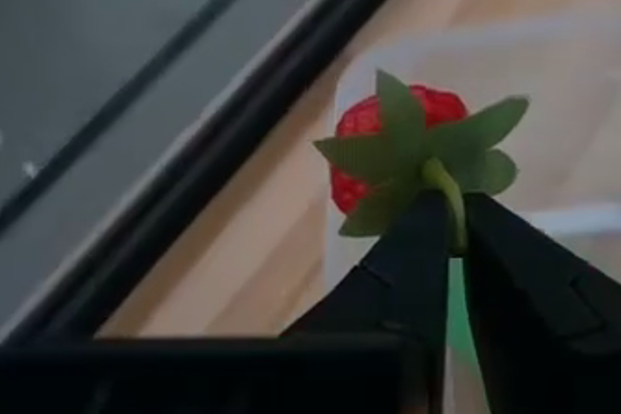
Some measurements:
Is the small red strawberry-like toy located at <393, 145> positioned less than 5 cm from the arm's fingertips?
yes

